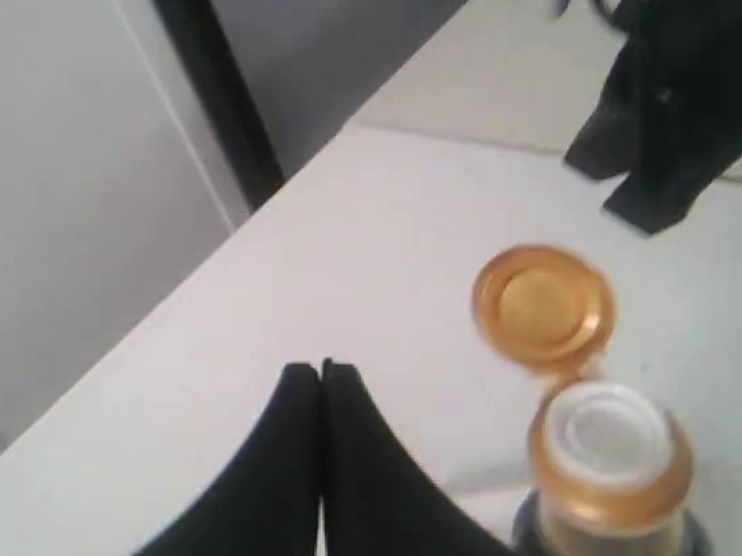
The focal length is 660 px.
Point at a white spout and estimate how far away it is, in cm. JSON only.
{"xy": [608, 427], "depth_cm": 19.3}
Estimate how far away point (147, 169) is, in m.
1.098
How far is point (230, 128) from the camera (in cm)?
119.2
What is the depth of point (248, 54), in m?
1.097
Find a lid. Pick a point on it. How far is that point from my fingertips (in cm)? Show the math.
Where the fingertips would meet: pixel (320, 410), depth ≈ 12.0 cm
Lid: pixel (544, 305), depth ≈ 19.8 cm
Ahead = object depth − fingertip depth = 19.8 − 12.0 = 7.8 cm
Right of the fingertips ≈ 6.8 cm
Down from the fingertips ≈ -1.1 cm
Straight-line distance = √(ahead² + right² + down²) = √(7.8² + 6.8² + (-1.1)²) = 10.4 cm
